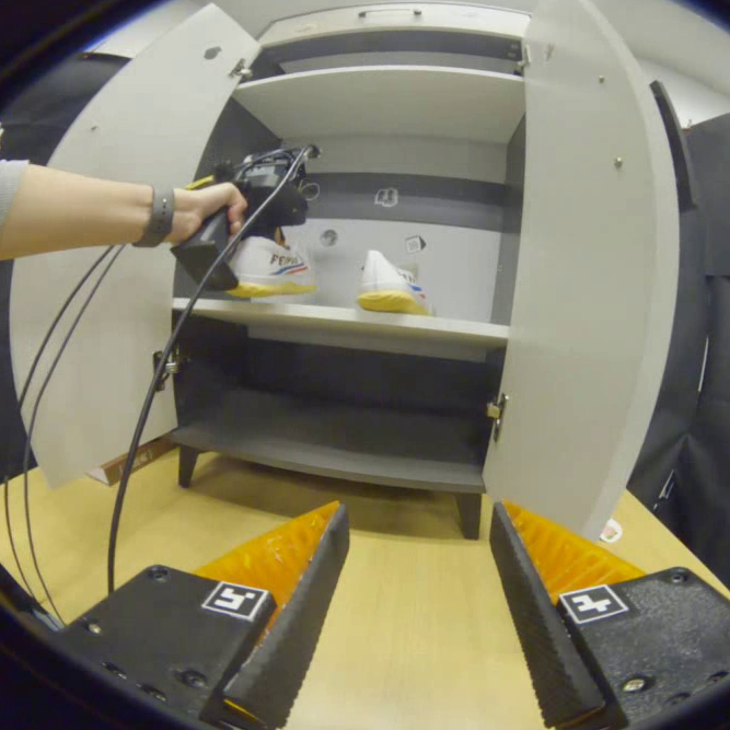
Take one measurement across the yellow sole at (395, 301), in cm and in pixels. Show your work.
True size ≈ 7.3 cm
Edge pixels: (357, 298), (421, 304)
Size in the image = √((421 − 357)² + (304 − 298)²) = 64 px
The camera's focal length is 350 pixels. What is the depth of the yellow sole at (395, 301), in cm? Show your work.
Distance = focal length × true size ÷ size in the image = 350 × 7.3 ÷ 64 = 39.9 cm
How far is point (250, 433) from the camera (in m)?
0.494
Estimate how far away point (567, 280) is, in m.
0.236
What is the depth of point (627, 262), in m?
0.152
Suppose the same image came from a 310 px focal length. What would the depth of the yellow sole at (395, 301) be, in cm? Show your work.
Distance = focal length × true size ÷ size in the image = 310 × 7.3 ÷ 64 = 35.4 cm
